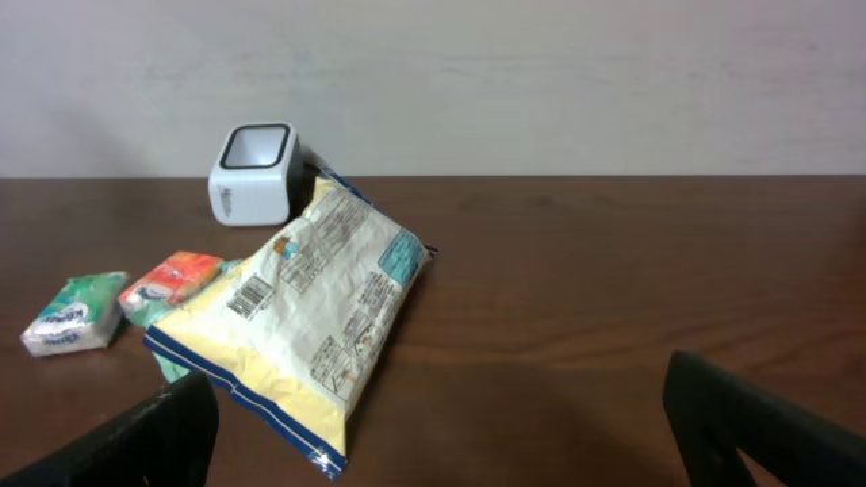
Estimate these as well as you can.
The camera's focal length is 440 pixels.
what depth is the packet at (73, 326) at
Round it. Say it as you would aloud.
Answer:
thirty-three centimetres
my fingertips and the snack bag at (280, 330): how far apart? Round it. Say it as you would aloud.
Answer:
eighteen centimetres
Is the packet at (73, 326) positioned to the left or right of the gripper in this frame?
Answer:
left
